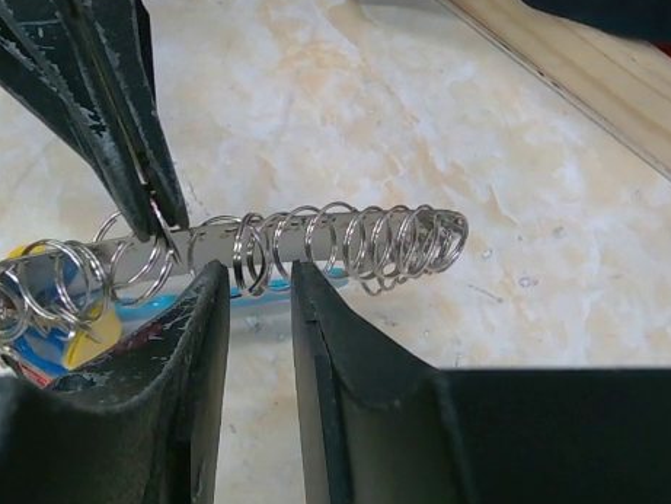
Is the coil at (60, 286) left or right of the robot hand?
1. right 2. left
2

